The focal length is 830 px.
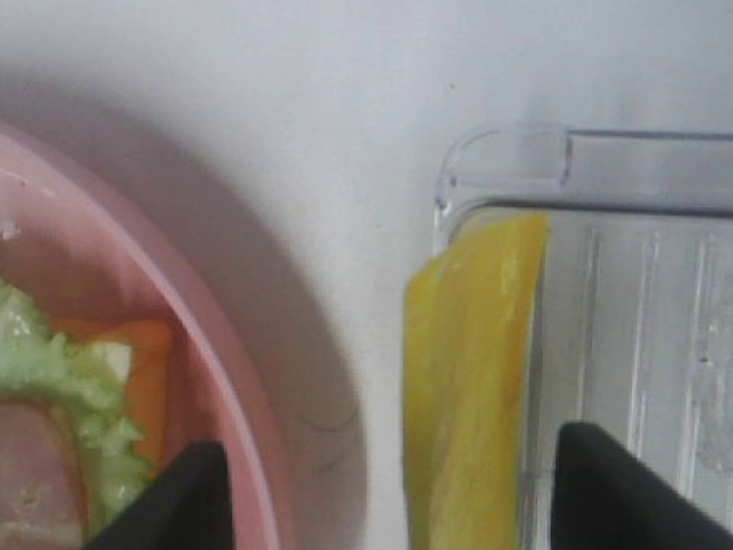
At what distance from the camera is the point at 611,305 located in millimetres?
177

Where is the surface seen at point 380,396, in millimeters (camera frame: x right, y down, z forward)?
(3, 28, 193)

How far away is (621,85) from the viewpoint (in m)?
0.169

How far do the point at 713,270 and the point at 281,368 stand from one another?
3.88 inches

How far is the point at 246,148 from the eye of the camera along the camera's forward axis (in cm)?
19.1

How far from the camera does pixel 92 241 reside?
193 millimetres

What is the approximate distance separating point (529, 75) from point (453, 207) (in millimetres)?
32

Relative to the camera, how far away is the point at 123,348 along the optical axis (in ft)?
0.588

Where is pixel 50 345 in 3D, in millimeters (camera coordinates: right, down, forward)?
(-68, 15, 180)

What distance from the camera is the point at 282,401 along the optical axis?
199 millimetres

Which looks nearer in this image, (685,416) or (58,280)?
(685,416)

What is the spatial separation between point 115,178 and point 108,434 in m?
0.061

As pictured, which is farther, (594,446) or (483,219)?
(483,219)

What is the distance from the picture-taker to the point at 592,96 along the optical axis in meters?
0.171

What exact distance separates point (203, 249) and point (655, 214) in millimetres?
102

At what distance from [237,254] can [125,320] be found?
0.031m

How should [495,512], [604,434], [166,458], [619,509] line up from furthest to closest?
[166,458]
[495,512]
[604,434]
[619,509]

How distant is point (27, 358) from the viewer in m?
0.180

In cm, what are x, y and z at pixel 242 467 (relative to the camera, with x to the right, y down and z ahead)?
(-2.9, 4.5, 19.2)

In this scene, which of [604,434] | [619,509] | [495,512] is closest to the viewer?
[619,509]

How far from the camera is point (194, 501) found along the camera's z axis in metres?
0.103

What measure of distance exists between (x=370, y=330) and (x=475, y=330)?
5.1 centimetres
